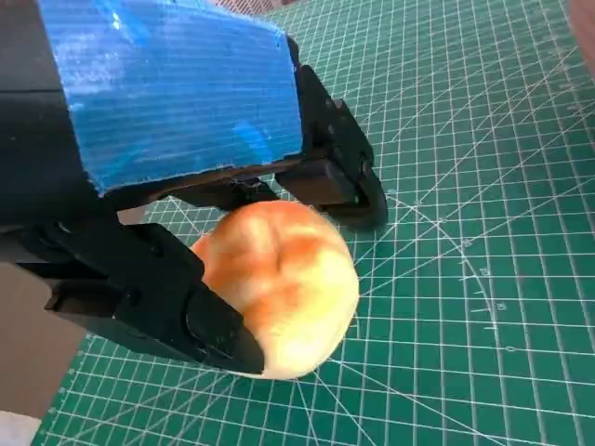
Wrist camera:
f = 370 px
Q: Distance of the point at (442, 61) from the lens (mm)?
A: 233 mm
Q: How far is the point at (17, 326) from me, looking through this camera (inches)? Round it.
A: 9 in
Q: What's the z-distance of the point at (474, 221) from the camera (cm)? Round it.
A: 16 cm
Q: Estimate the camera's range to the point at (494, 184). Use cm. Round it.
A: 17 cm
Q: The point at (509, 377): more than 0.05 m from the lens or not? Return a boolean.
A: true
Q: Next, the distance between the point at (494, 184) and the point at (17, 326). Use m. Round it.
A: 0.29 m
